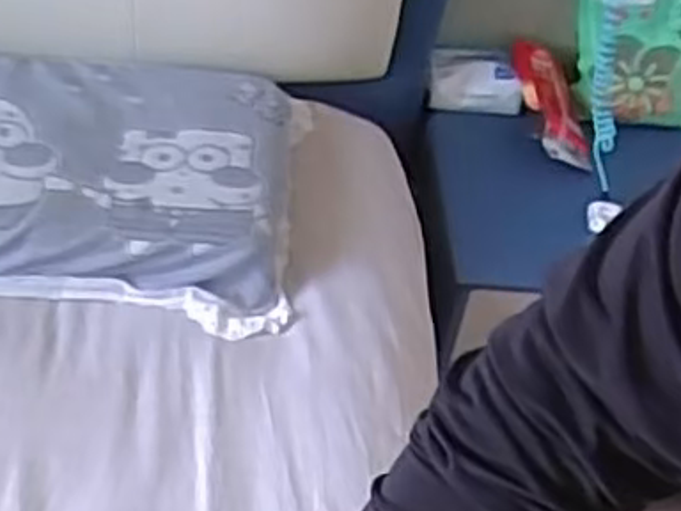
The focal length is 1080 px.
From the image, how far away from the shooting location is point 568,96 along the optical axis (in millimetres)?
1461

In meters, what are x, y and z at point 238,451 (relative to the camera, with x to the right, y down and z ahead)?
(-0.093, 0.178, 0.975)

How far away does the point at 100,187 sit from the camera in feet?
3.585

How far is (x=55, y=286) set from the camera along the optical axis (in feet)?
3.549

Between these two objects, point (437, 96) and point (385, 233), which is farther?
point (437, 96)

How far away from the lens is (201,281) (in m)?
1.084

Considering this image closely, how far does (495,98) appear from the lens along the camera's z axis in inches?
56.79

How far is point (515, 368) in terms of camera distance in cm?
36.2

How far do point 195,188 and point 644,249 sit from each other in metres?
0.826

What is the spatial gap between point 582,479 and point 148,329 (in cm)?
75.6

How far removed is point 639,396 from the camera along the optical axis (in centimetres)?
33.2

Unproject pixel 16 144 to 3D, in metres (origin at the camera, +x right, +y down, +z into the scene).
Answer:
(-0.342, -0.117, 1.126)

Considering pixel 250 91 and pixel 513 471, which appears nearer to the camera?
pixel 513 471

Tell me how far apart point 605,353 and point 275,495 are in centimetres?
65.4

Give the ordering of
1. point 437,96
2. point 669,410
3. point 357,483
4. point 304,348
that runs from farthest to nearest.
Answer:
point 437,96 → point 304,348 → point 357,483 → point 669,410

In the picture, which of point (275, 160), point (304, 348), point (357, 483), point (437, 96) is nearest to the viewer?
point (357, 483)

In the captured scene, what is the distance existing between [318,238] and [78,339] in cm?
29.4

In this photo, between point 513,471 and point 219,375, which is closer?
point 513,471

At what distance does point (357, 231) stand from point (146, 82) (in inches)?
11.55

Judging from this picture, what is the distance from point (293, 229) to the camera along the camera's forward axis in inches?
47.11

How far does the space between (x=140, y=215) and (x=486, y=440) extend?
0.759 metres

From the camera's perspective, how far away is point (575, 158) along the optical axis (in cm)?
139.9

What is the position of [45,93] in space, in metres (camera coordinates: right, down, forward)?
(-0.332, -0.182, 1.202)
